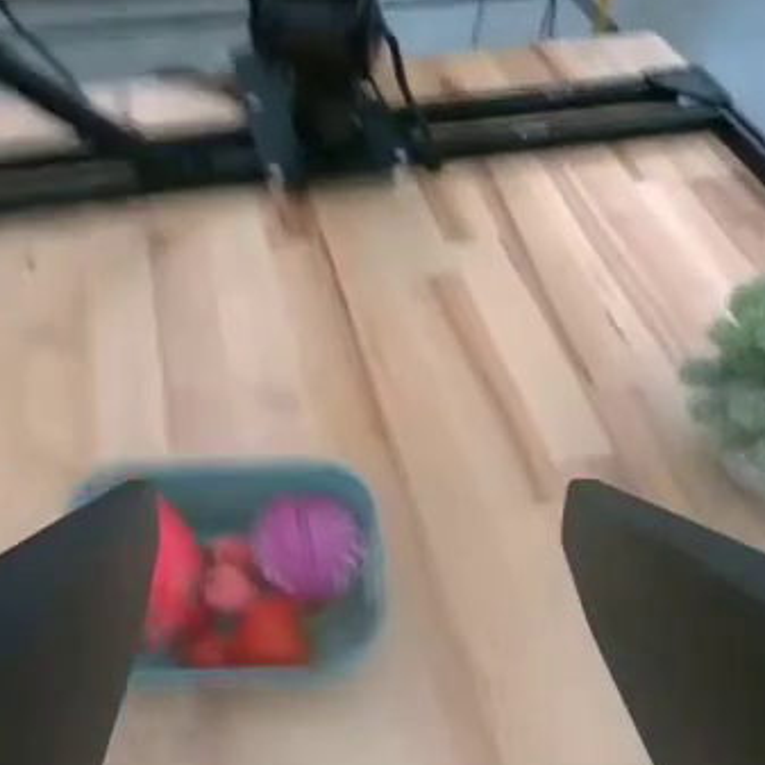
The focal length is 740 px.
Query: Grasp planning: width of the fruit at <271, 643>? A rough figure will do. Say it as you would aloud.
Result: Three centimetres.
